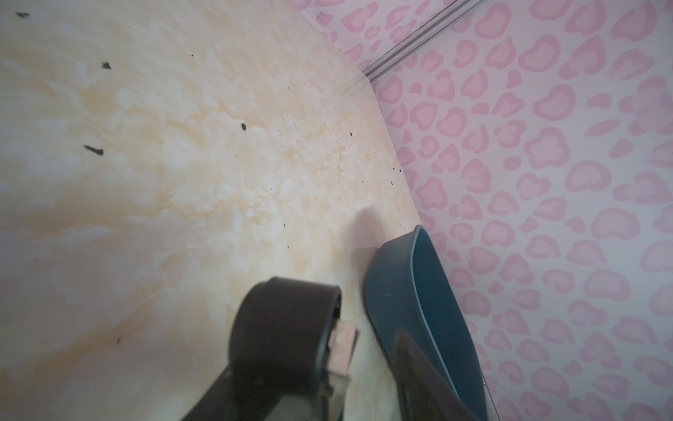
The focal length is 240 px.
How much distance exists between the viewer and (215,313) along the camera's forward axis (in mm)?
138

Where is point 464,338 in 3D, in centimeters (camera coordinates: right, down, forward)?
(21.8, 19.1, 37.3)

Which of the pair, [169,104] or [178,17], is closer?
[169,104]

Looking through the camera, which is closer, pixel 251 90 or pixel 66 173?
pixel 66 173

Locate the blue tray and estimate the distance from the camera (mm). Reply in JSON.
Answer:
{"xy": [400, 291], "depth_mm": 238}

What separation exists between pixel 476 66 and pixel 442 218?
0.375 m

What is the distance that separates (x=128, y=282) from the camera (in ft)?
0.364

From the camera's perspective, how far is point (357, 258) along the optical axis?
0.966ft

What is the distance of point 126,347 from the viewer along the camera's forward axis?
104mm

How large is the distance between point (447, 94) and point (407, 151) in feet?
0.548

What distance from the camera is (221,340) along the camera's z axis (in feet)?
0.446

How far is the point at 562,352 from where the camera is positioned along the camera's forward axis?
1.905 feet

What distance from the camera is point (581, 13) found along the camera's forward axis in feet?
1.631

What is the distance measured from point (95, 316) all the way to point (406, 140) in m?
0.725

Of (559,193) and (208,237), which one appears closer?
(208,237)

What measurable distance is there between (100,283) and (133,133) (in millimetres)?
77

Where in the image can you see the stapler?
[280,328]

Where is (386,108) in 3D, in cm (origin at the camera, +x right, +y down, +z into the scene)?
(17.8, -28.8, 71.6)

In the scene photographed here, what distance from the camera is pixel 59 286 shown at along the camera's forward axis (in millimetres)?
94
